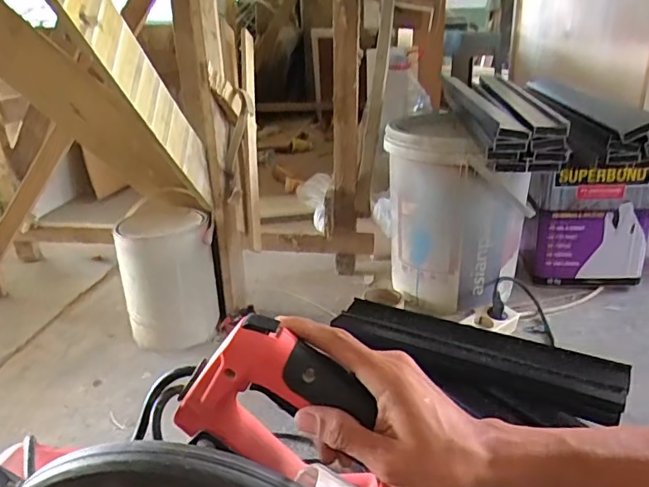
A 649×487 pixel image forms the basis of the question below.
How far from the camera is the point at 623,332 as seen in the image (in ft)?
3.316

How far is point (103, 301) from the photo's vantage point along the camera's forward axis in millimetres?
1141

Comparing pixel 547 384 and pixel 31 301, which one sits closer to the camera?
pixel 547 384

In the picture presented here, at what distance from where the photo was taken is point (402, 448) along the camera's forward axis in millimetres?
324

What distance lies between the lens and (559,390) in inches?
29.17

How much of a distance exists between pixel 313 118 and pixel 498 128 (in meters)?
2.186

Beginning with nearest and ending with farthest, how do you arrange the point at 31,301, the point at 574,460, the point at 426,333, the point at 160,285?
the point at 574,460 → the point at 426,333 → the point at 160,285 → the point at 31,301

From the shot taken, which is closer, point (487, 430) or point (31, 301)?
point (487, 430)

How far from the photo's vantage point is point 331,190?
1161mm

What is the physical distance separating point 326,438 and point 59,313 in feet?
3.184

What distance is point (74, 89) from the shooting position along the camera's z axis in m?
1.003

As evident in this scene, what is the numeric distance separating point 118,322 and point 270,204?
727mm

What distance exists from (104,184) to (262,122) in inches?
40.49

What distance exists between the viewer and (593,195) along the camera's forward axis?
104.9cm

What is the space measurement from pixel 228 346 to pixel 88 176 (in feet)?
5.382

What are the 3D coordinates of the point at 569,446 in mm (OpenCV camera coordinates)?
(157, 130, 341)

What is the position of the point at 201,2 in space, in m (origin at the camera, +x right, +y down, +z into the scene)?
(-0.202, -0.396, 0.875)

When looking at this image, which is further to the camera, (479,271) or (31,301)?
(31,301)

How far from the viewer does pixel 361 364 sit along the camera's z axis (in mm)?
341

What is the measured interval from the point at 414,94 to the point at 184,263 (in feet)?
3.295

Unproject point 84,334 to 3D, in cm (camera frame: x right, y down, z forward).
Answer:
(-47.8, 18.0, 105.8)

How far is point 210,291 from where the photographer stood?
1.022 m

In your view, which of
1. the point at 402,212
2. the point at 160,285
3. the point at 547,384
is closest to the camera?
the point at 547,384
